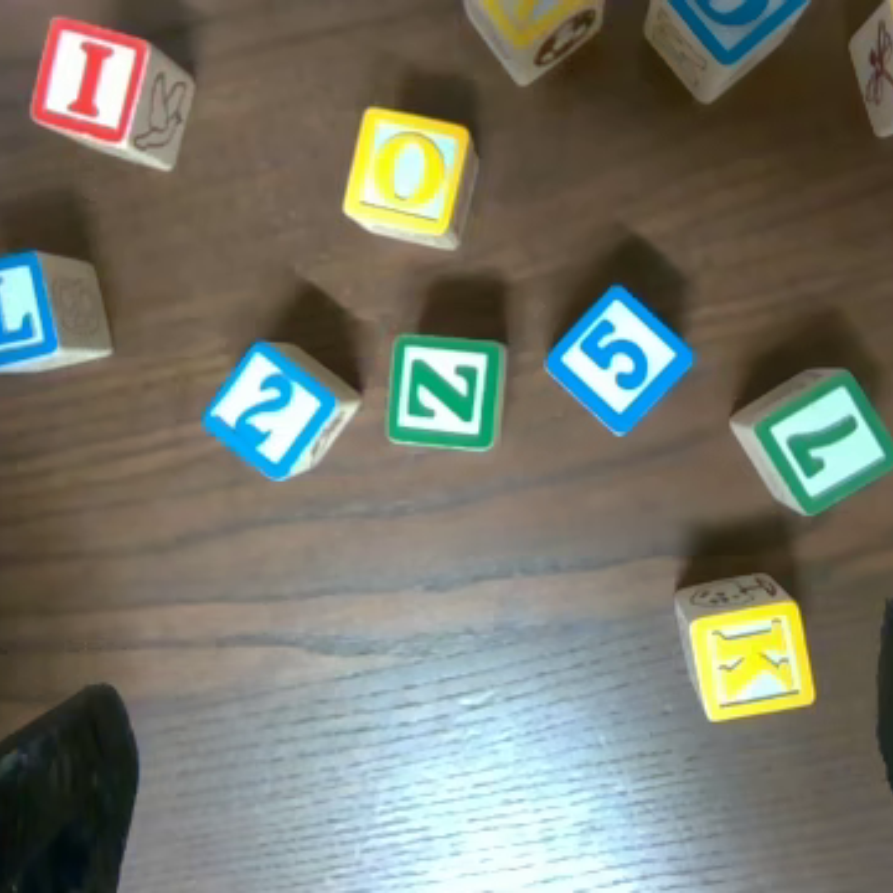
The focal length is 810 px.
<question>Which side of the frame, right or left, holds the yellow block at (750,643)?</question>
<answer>right</answer>
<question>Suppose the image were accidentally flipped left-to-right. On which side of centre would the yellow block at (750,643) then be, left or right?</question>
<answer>left</answer>
